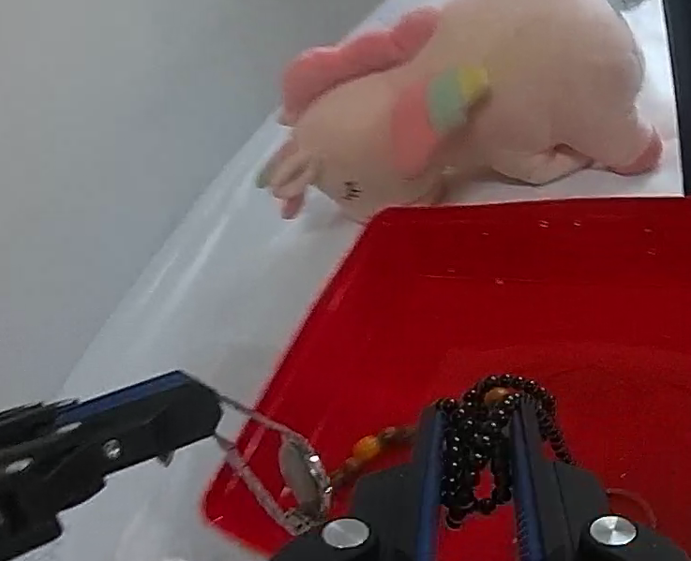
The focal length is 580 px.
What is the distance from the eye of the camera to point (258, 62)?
1532mm

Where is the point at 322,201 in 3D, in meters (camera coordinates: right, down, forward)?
(-0.023, -0.077, 0.568)

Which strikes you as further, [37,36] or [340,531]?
[37,36]

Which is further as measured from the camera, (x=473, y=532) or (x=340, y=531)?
(x=473, y=532)

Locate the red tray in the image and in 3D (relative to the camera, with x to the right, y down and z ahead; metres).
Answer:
(662, 291), at (0.184, 0.007, 0.301)

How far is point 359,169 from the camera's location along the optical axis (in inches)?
16.41

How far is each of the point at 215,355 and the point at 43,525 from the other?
367mm

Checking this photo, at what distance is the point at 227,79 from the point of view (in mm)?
1462

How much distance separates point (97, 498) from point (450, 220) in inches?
14.28

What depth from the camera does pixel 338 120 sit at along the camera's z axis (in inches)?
16.08

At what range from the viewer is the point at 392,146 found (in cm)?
39.8

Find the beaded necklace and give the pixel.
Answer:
[486, 443]

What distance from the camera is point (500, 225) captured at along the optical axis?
33.9 centimetres

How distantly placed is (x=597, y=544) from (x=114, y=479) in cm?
45.2

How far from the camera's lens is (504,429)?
11.9 centimetres

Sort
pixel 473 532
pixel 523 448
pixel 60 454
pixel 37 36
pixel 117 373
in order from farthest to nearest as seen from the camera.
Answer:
pixel 37 36, pixel 117 373, pixel 473 532, pixel 60 454, pixel 523 448

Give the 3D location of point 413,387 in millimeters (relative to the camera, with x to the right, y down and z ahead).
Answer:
(41, 66, 351)

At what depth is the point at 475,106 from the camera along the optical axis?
0.367 metres

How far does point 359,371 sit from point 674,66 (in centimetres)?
26.4
